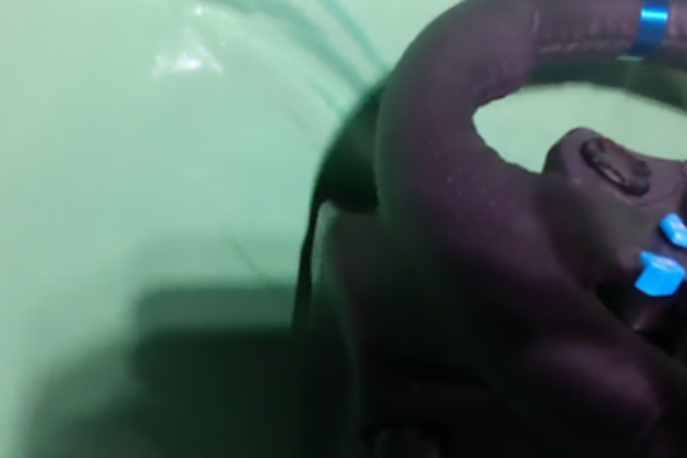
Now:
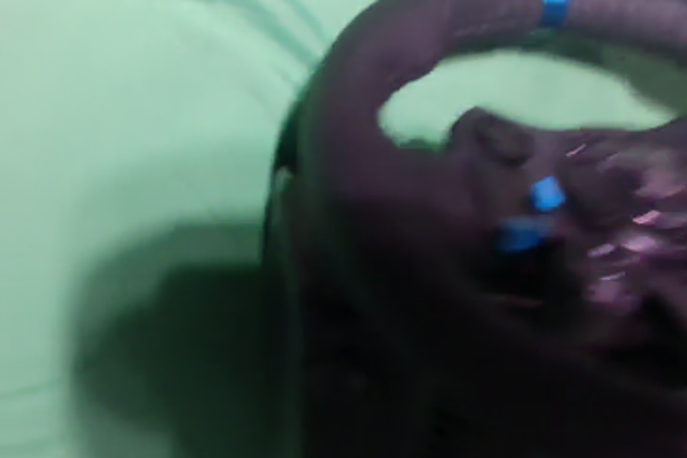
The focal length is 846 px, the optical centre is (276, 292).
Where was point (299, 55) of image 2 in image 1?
[346, 77]
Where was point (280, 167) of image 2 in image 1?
[322, 203]
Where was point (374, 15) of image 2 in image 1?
[457, 18]
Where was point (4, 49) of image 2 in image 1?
[11, 59]
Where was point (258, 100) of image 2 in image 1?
[297, 128]
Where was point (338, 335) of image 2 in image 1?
[403, 399]
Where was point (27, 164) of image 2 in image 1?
[29, 191]
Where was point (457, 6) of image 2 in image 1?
[546, 17]
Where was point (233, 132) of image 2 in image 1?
[268, 163]
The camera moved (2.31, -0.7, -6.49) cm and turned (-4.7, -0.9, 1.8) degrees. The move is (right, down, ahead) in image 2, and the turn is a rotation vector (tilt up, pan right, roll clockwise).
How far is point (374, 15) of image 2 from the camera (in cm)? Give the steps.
Same point in image 1: (457, 18)
Lens distortion: small
Without the rotation = (457, 18) rotated by (4.7, 0.9, -1.8) degrees = (467, -68)
Parallax in x = 467 - 374 = 93 px
Pixels from centre = 467 - 276 = 191 px
Depth = (focal length · move right - pixels from centre · move ahead) / parallax = (846 · 2.31 - 191 · (-6.49)) / 93 = (1954.26 - (-1239.59)) / 93 = 3193.85 / 93 = 34.3 cm
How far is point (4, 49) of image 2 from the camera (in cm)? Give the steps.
Same point in image 1: (11, 59)
Lens distortion: small
Without the rotation = (11, 59) rotated by (4.7, 0.9, -1.8) degrees = (10, -8)
Parallax in y = -8 - 49 = -57 px
Pixels from centre = -8 - 292 = -300 px
Depth = (focal length · move down - pixels from centre · move ahead) / parallax = (846 · (-0.7) - (-300) · (-6.49)) / (-57) = (-592.2 - 1947) / (-57) = -2539.2 / (-57) = 44.5 cm
